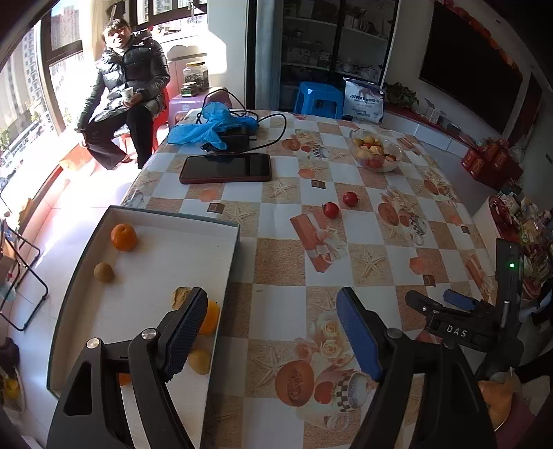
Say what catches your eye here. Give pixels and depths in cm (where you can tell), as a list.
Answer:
- papery husk fruit (180,296)
- small brown fruit (104,272): 20.6 cm

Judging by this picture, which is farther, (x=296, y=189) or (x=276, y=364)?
(x=296, y=189)

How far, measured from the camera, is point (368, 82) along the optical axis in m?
1.327

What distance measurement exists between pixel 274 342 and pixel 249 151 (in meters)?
0.344

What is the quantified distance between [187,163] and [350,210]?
0.299m

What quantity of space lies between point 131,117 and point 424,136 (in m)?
2.500

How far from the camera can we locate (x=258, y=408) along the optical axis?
0.162m

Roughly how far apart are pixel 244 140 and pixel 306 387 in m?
0.406

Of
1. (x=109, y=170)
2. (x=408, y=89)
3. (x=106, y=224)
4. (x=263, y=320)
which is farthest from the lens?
(x=408, y=89)

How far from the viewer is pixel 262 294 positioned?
237 mm

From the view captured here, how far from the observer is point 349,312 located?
0.316ft

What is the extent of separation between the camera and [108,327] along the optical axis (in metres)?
0.181

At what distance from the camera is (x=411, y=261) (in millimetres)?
272

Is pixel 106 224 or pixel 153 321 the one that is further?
pixel 106 224

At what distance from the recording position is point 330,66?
4.232ft

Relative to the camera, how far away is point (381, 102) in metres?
1.278

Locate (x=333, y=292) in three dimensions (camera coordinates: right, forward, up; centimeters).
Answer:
(7.4, 24.2, -6.8)

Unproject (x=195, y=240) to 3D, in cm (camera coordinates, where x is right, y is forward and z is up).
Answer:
(-10.1, 26.8, -0.7)
